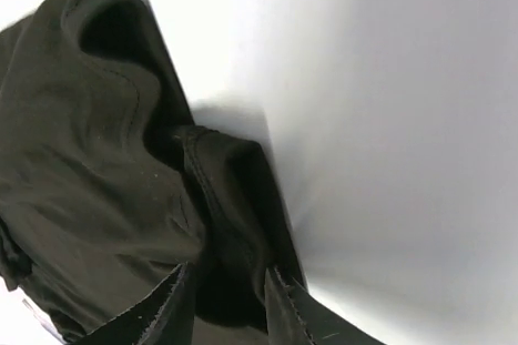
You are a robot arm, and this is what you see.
- tool tip to the black cloth located at (62, 150): 109mm
